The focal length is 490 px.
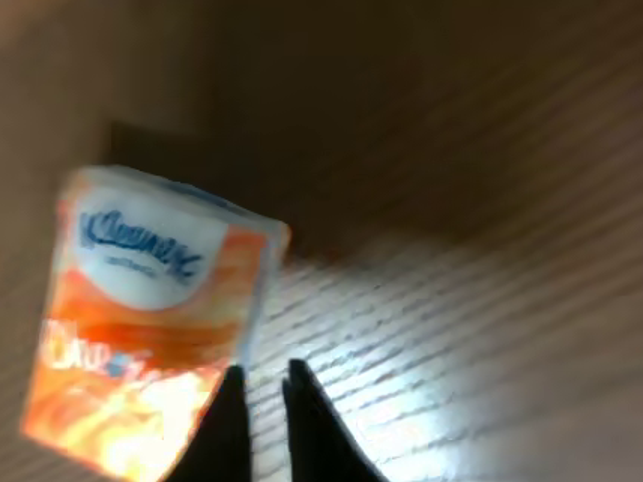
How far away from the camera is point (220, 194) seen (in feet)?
0.429

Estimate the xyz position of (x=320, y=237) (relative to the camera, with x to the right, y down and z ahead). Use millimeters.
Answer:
(-1, -1, 132)

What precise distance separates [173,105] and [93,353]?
67 millimetres

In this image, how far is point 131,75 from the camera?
0.125 metres

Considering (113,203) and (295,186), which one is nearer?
(113,203)

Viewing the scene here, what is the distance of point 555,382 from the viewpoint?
0.452 feet

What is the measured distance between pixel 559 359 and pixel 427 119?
0.071 m

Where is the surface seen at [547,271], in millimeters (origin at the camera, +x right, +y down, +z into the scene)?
(57, 7, 132)

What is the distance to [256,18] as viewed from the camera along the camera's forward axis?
0.400 feet

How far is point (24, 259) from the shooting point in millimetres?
137

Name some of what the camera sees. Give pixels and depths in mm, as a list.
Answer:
- pack (156, 337): 111 mm

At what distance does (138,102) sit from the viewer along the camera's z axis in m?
0.127

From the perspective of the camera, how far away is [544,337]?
13.5cm

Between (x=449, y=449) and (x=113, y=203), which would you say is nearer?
(x=113, y=203)

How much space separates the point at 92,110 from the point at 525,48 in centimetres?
11.2

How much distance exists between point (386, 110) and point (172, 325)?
0.075 m

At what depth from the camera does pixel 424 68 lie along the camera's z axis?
12.3 centimetres
